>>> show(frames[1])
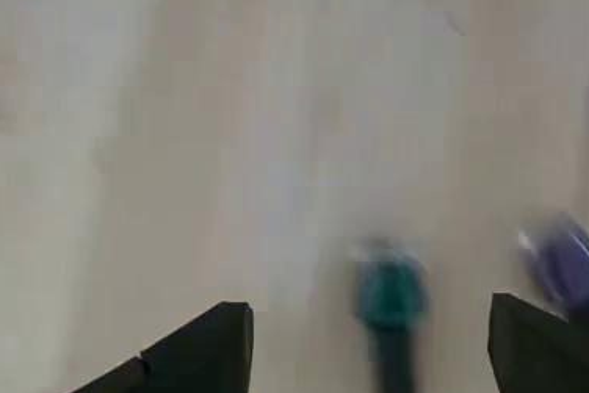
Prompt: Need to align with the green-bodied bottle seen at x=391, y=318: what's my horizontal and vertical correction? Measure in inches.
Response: right: 0.6 / down: 1.7

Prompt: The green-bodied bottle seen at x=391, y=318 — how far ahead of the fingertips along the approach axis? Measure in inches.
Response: 2.8

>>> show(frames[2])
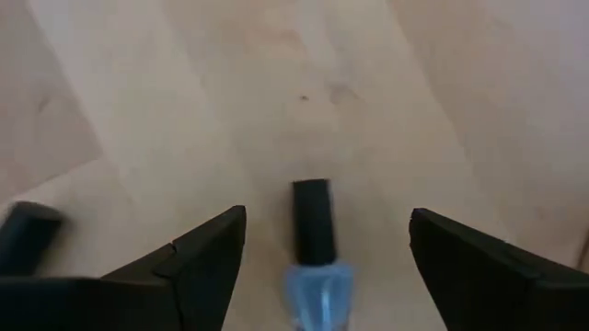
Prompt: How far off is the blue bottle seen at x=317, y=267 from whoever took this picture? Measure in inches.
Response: 4.4

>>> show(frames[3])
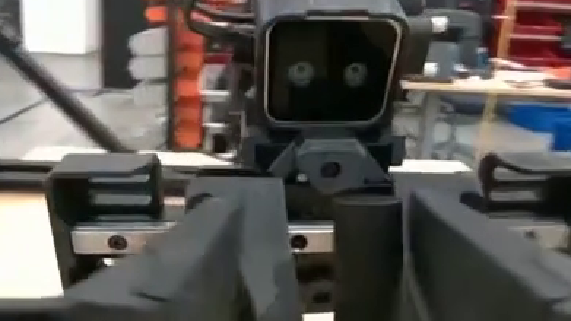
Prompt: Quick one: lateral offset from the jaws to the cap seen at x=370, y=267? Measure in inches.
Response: right: 0.4

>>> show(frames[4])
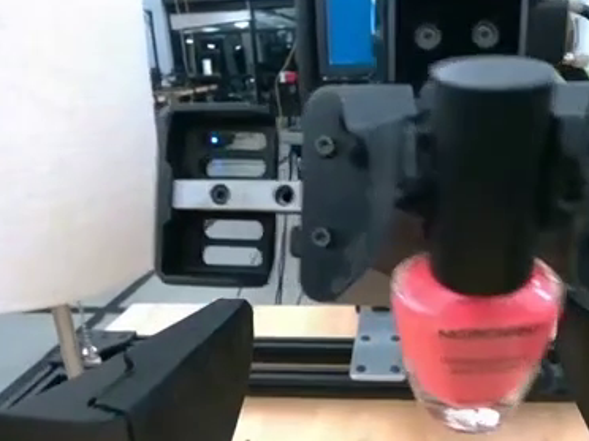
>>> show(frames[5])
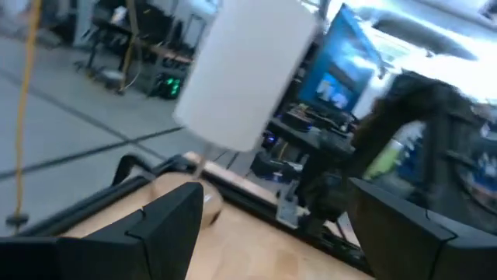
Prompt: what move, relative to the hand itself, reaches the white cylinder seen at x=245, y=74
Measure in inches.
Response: left: 0.8 / up: 0.9 / forward: 11.5

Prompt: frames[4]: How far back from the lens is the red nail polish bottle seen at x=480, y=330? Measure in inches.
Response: 3.2

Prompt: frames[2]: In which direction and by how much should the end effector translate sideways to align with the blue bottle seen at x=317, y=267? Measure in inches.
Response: left: 0.1

